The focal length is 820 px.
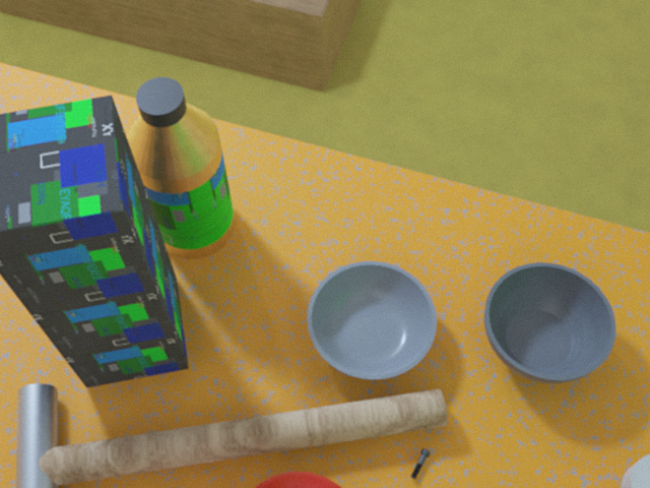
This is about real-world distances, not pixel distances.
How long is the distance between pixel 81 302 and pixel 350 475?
21.4cm

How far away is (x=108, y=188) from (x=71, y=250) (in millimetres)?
42

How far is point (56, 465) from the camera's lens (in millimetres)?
524

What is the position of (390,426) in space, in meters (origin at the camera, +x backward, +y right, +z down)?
(-0.542, 0.043, 0.120)

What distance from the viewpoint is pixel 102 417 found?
566 millimetres

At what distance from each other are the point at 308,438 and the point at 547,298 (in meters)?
0.202

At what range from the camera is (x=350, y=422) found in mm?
539

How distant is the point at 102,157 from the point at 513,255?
0.340 m

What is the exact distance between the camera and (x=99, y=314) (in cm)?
48.2

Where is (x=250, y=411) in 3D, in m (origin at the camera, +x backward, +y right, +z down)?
(-0.568, -0.052, 0.116)

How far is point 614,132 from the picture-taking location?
70.94 inches

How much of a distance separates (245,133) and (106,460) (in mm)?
292

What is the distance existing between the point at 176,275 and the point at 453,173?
47.58 inches

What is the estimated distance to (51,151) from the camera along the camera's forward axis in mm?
411

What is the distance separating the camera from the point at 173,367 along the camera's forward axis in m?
0.574

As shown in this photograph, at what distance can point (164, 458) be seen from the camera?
20.84 inches

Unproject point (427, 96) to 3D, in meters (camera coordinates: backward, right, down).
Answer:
(-1.855, 0.229, -0.332)

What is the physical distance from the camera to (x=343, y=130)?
180.9cm
